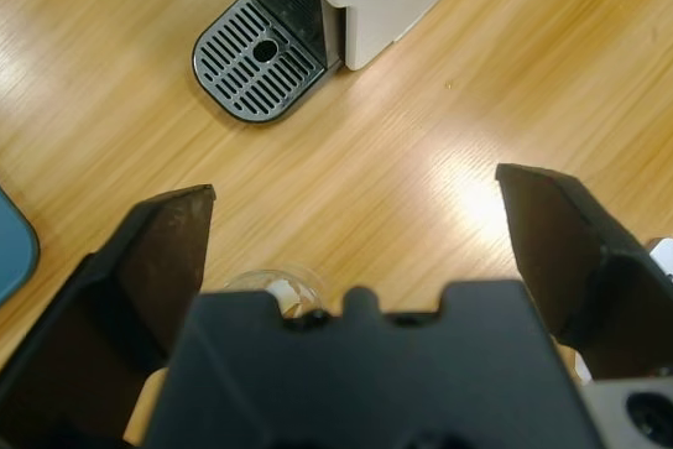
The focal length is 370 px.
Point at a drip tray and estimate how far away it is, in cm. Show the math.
Pixel: (252, 64)
Edge pixels: (211, 24), (291, 104)
Apparent size = √((291 - 211)² + (104 - 24)²) = 113 px
Actual size ≈ 8.3 cm
Depth = focal length · actual size / apparent size = 370 · 8.3 / 113 = 27.2 cm
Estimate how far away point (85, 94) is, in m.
0.29
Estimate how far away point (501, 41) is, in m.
0.30
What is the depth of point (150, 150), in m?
0.29
